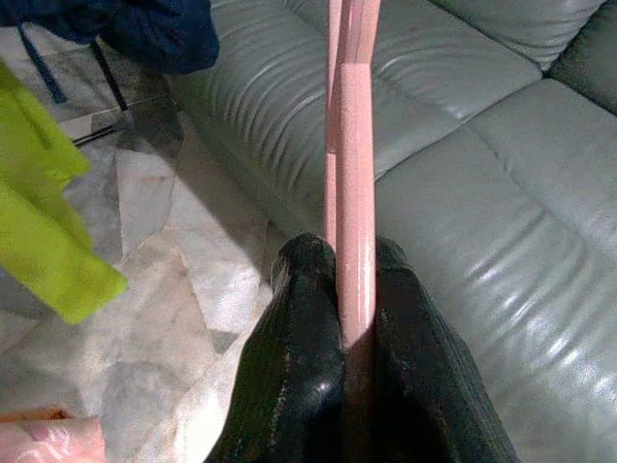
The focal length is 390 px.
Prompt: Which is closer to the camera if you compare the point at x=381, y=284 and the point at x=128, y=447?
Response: the point at x=381, y=284

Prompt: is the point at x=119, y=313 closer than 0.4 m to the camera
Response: no

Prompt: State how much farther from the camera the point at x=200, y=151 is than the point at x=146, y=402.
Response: 0.290 m

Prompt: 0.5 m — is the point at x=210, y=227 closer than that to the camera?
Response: no

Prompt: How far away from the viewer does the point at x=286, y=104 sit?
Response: 0.558 m

